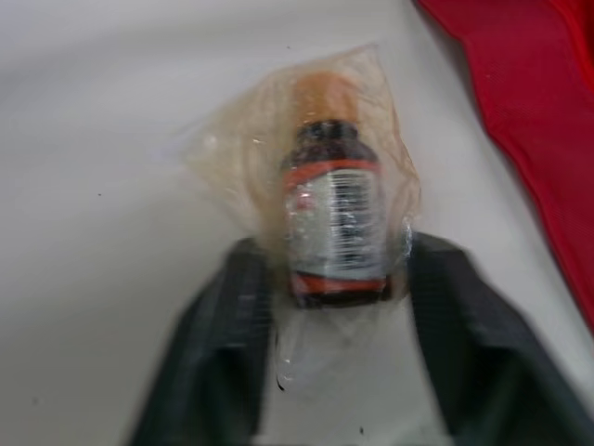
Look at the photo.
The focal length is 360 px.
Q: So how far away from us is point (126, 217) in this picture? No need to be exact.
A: around 4 in
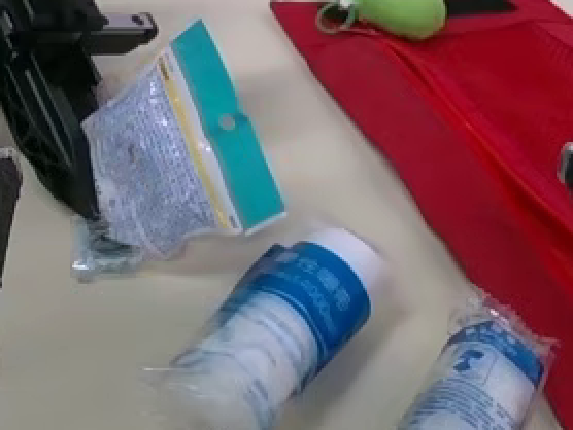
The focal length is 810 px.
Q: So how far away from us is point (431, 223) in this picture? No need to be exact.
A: around 13 in
